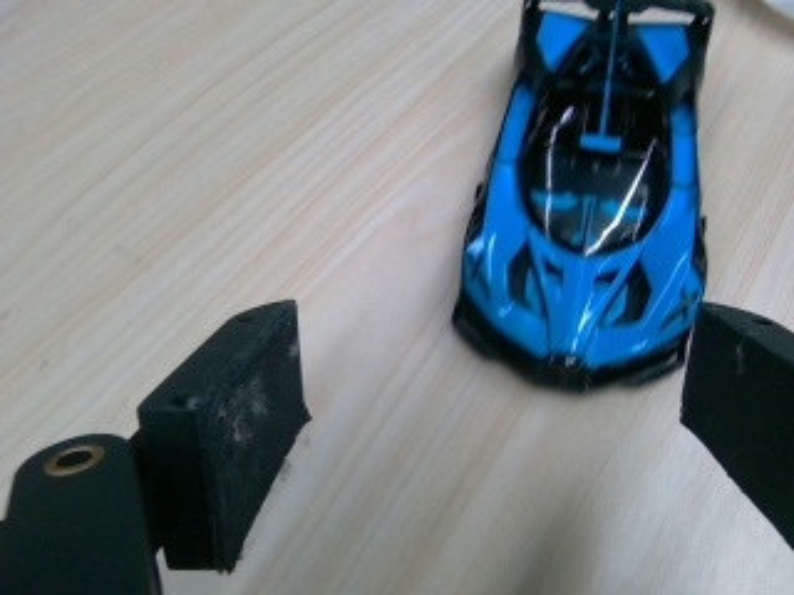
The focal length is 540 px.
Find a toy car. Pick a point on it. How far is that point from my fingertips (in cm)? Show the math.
Where the fingertips would meet: pixel (492, 333), depth ≈ 11.4 cm
Toy car: pixel (584, 259), depth ≈ 15.0 cm
Ahead = object depth - fingertip depth = 15.0 - 11.4 = 3.6 cm
Right of the fingertips ≈ 2.9 cm
Down from the fingertips ≈ -1.8 cm
Straight-line distance = √(ahead² + right² + down²) = √(3.6² + 2.9² + (-1.8)²) = 5.0 cm
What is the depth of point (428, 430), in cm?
15.0
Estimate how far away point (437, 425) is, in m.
0.151
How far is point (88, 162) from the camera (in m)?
0.211
